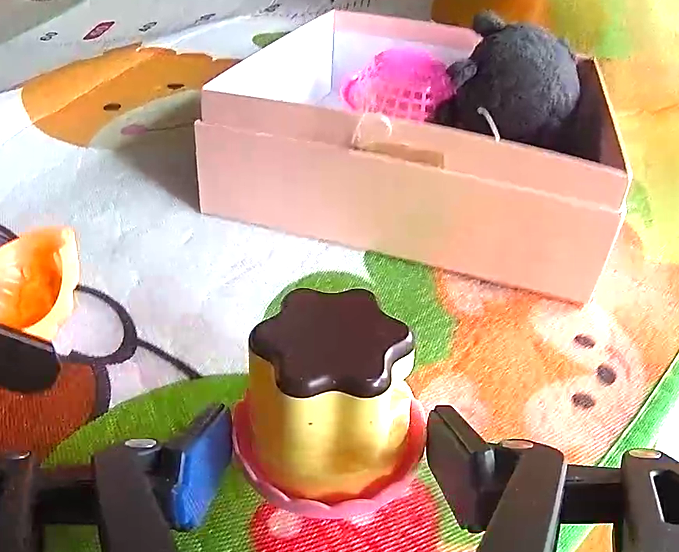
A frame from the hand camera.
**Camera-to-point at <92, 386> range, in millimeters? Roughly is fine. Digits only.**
197

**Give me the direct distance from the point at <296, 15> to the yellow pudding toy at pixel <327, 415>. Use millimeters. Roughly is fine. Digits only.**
645

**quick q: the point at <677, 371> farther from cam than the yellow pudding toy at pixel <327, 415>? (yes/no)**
Yes.

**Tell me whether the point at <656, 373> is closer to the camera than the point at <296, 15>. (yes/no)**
Yes.

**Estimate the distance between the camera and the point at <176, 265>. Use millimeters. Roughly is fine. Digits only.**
260

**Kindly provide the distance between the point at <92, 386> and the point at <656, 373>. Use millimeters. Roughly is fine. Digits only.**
224

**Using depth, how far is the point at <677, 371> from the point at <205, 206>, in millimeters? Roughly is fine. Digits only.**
235

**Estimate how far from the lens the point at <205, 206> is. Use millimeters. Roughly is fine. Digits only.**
289

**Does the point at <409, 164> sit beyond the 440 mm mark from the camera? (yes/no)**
No.

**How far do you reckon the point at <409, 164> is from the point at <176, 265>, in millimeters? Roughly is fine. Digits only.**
114

